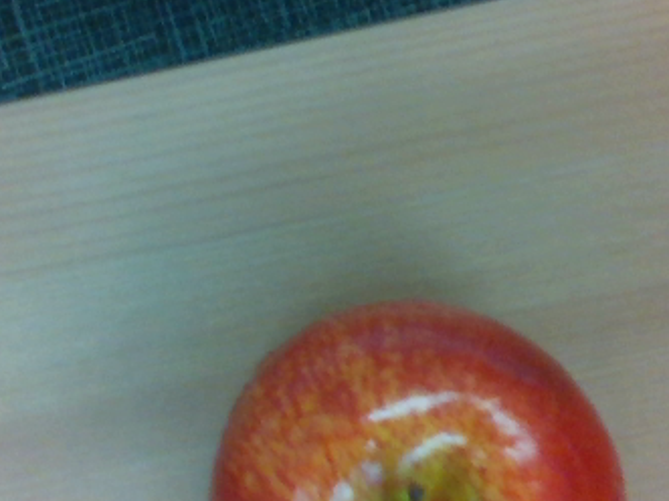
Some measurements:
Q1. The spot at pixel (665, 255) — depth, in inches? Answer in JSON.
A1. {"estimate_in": 9.9}

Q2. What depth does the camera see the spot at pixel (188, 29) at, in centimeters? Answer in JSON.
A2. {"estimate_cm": 66.0}

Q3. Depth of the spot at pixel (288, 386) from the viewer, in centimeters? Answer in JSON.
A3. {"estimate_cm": 20.5}

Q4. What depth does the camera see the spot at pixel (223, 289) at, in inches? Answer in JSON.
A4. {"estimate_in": 9.8}

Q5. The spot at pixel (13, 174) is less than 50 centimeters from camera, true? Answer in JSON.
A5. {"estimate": true}

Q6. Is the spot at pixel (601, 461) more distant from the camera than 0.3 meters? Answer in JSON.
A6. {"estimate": false}

